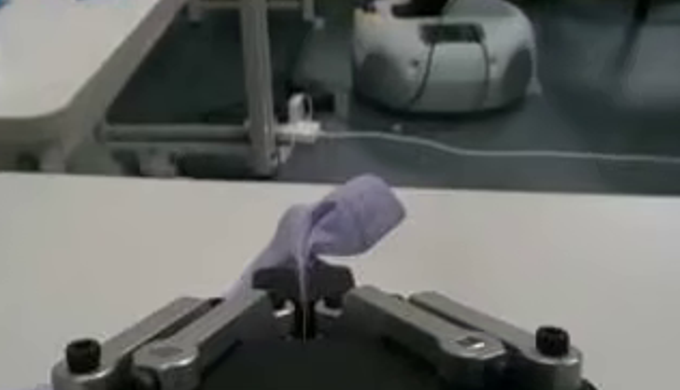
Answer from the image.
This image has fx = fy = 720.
Q1. If I'm looking through this camera, how far away is pixel (128,201)? Roughly is fine. Tell me briefly.
A1. Approximately 0.46 m.

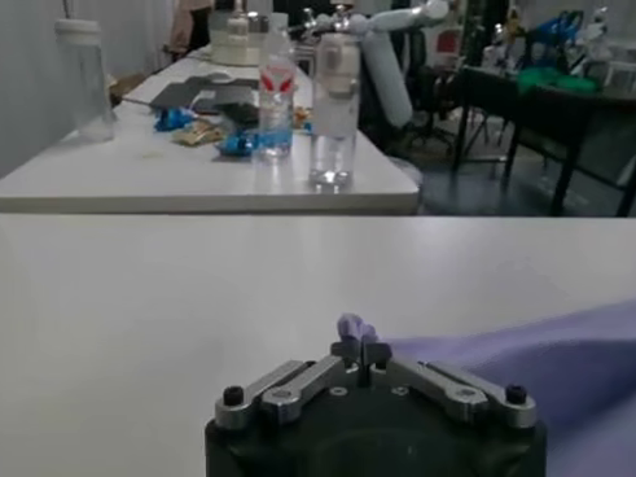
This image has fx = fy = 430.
Q2. If I'm looking through this camera, how far away is pixel (51,131)? Roughly is fine. Tell me briefly.
A2. Approximately 2.32 m.

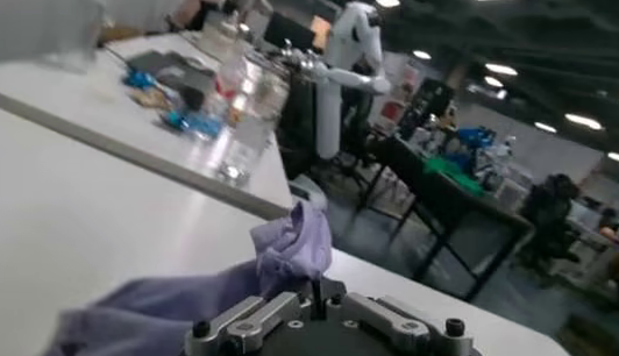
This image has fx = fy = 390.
Q3. If I'm looking through this camera, how far away is pixel (132,247)? Roughly is fine. Tell me briefly.
A3. Approximately 0.42 m.

